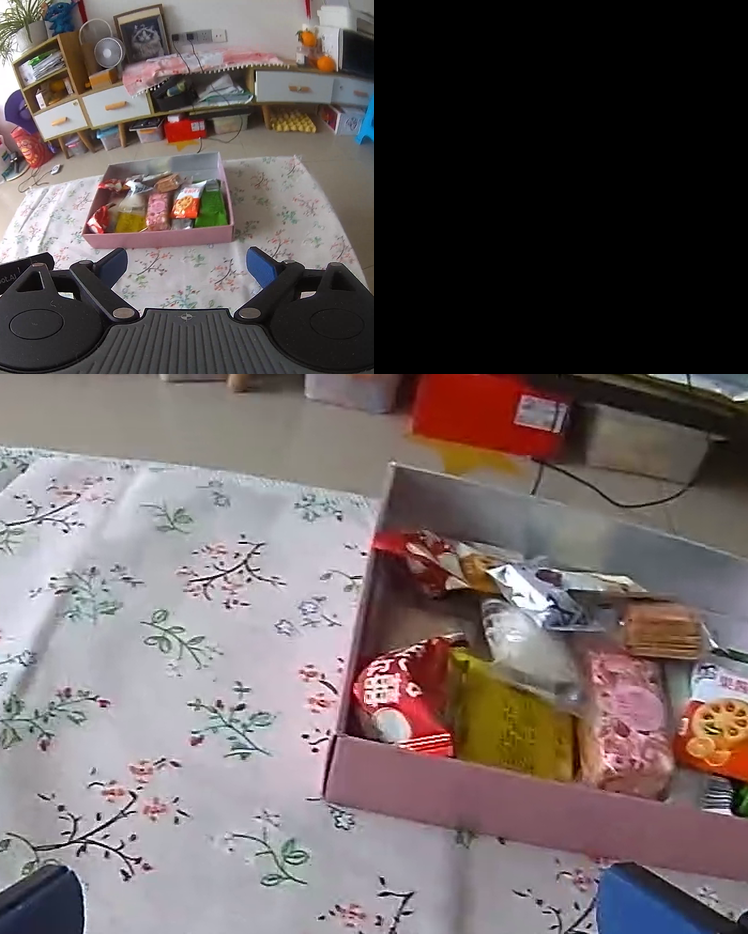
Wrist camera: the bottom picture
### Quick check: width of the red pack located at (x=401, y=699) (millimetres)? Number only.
37

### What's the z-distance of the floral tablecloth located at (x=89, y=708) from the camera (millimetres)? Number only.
336

